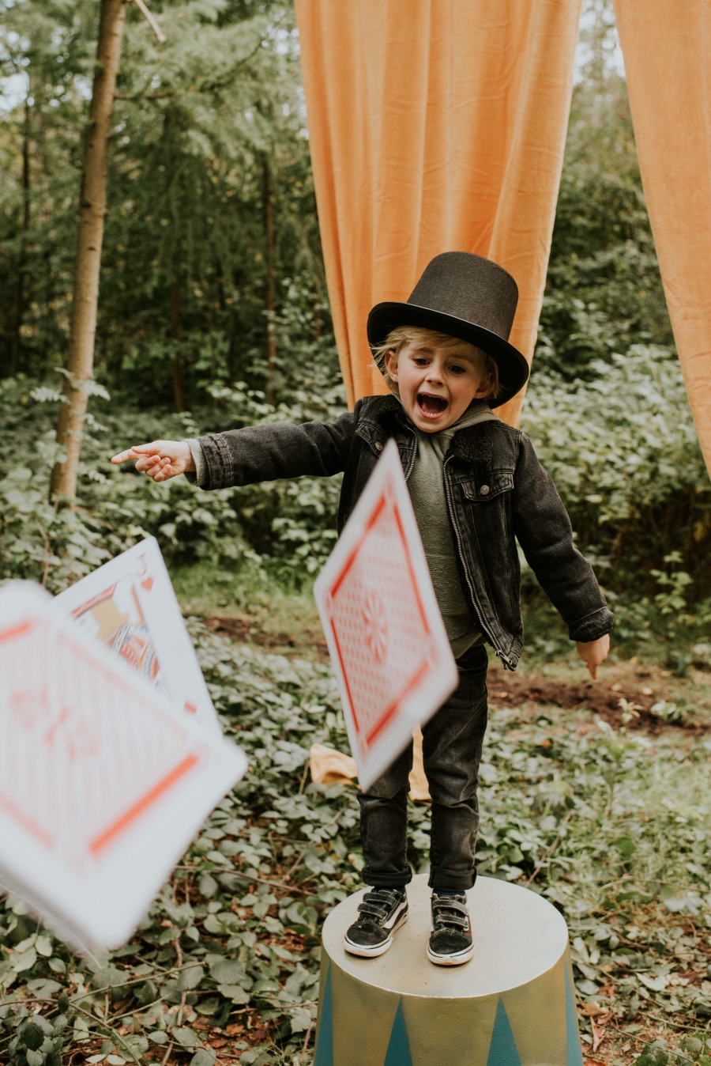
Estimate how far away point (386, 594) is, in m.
0.767
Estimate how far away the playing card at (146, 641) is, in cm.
89.5
